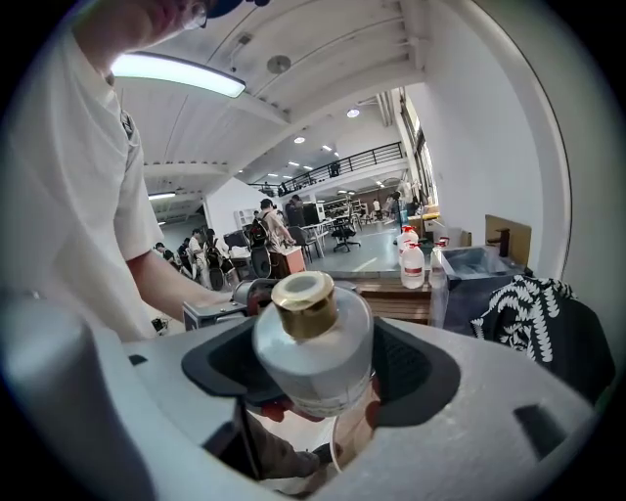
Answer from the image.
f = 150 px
closest between point [249, 159] and the gold cap at pixel [304, 302]: the gold cap at pixel [304, 302]
distance camera to point [201, 133]: 1.6 metres
closer to camera (point [313, 295] vs point [321, 252]): point [313, 295]
farther from lens, point [380, 277] or point [195, 180]: point [195, 180]
point [233, 243] distance from lens: 3.9 metres
the gold cap at pixel [304, 302] to point [380, 277] dist: 2.2 metres
